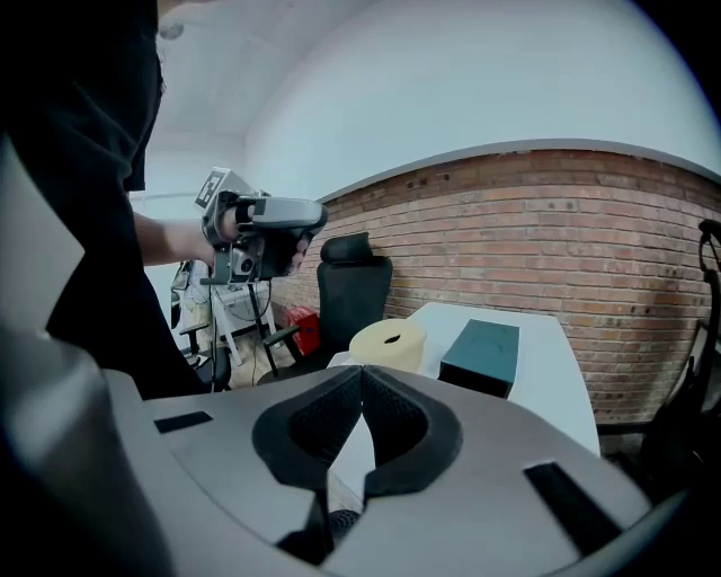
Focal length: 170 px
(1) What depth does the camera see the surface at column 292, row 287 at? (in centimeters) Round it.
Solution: 191 cm
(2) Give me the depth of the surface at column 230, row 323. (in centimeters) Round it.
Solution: 223 cm
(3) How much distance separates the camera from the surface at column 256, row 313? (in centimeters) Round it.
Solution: 119 cm
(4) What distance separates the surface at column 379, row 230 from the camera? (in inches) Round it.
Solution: 40 in
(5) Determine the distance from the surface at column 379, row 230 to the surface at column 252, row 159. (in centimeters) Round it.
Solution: 230 cm
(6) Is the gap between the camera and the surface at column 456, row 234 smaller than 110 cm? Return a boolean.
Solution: true
